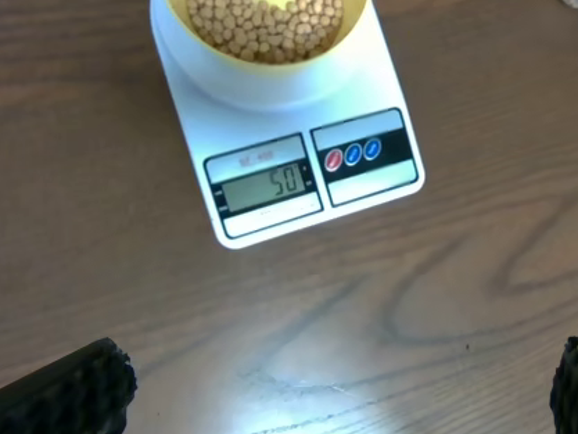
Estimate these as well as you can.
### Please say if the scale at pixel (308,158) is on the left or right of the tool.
Left.

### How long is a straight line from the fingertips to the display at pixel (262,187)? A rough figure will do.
Approximately 22cm.

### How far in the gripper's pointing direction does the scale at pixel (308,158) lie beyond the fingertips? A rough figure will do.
Approximately 22cm.

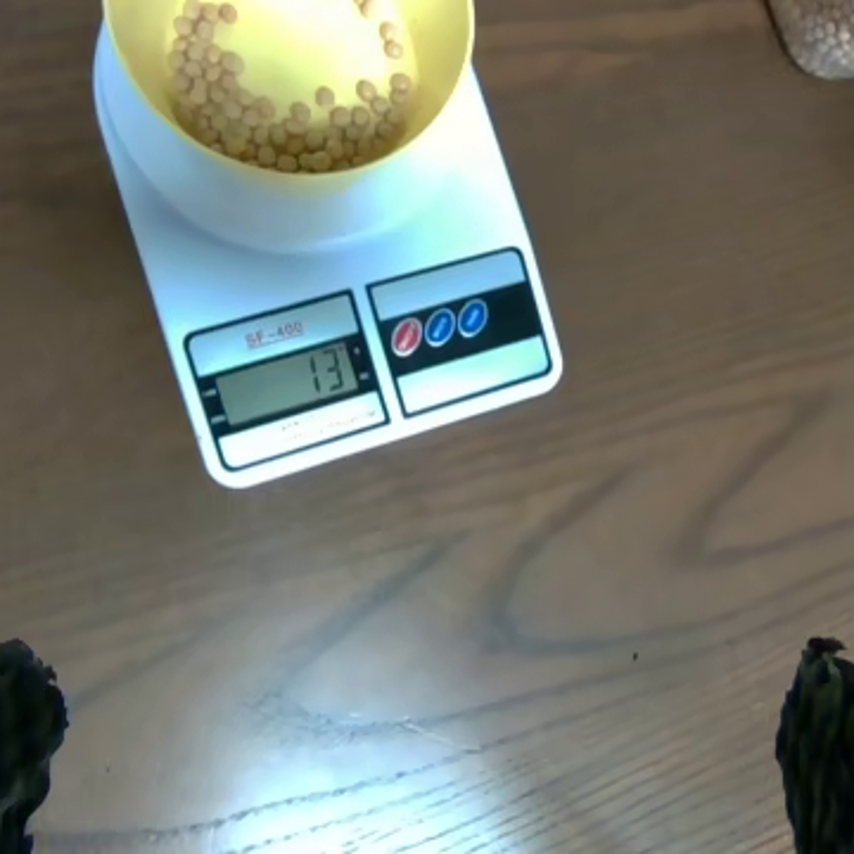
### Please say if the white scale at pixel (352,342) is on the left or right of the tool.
Left.

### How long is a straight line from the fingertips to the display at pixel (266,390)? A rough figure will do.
Approximately 22cm.

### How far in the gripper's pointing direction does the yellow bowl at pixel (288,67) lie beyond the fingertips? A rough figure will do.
Approximately 25cm.

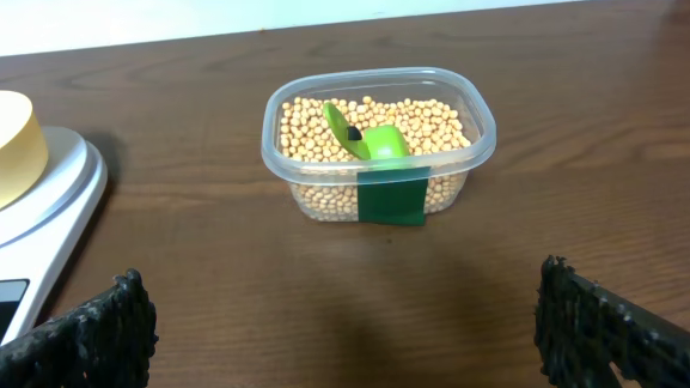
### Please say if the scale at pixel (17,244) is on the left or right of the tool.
Left.

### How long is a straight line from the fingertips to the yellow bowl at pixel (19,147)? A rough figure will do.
Approximately 29cm.

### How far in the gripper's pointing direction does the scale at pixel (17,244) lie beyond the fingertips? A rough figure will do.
Approximately 15cm.

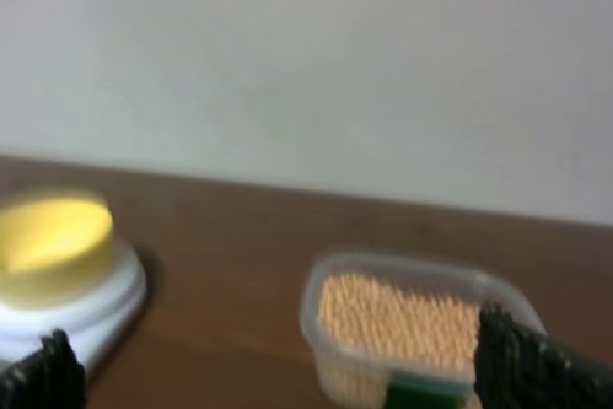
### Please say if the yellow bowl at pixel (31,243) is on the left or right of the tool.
Left.

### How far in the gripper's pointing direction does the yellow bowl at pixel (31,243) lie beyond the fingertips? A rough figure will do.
Approximately 26cm.

